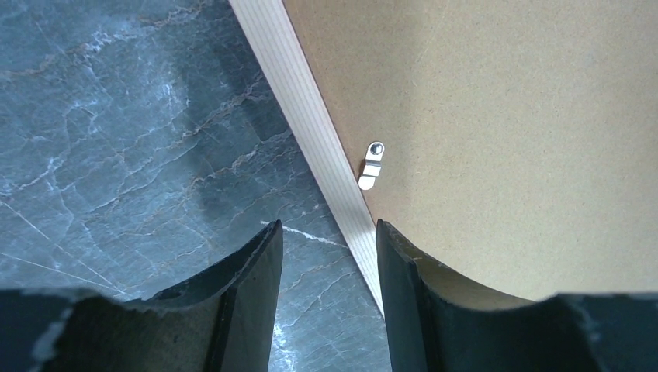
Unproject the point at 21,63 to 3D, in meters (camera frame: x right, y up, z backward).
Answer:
(-0.105, 0.042, -0.112)

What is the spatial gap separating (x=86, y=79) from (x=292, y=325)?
0.159 metres

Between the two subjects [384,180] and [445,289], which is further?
[384,180]

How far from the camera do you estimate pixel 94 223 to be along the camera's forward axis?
0.467 feet

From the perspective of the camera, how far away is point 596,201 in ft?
0.676

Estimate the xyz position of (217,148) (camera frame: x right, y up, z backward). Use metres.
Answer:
(-0.050, 0.017, -0.142)

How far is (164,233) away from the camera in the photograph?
15.3 centimetres

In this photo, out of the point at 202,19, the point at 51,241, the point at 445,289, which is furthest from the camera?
the point at 51,241

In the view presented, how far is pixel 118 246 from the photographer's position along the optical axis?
0.490 ft

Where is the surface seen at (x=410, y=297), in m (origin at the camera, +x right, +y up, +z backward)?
(0.019, -0.028, -0.084)

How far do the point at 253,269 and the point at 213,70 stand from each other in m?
0.081

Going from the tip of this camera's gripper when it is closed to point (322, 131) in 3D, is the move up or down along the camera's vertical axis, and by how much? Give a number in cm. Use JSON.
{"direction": "up", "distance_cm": 4.2}

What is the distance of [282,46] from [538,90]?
0.122 m

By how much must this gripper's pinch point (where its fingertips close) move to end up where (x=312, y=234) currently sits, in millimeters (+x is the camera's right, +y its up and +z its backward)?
(-9, -6, -25)

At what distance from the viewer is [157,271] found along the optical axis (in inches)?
6.30

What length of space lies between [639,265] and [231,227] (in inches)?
11.81

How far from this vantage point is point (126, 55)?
0.119 meters

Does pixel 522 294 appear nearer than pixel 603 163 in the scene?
No

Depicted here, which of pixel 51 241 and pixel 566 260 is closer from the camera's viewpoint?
pixel 51 241

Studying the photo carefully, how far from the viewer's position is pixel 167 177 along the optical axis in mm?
142

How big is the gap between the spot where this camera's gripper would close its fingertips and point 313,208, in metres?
0.021

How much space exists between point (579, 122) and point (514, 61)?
58mm

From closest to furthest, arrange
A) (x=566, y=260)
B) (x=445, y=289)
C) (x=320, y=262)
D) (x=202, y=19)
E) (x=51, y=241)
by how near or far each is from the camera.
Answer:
(x=445, y=289) < (x=202, y=19) < (x=51, y=241) < (x=320, y=262) < (x=566, y=260)

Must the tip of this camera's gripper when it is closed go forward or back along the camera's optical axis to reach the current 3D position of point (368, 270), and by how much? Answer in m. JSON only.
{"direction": "forward", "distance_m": 0.040}

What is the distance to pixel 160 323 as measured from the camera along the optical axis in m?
0.044

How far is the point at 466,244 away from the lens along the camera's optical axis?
0.633 ft

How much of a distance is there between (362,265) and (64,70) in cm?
15.5
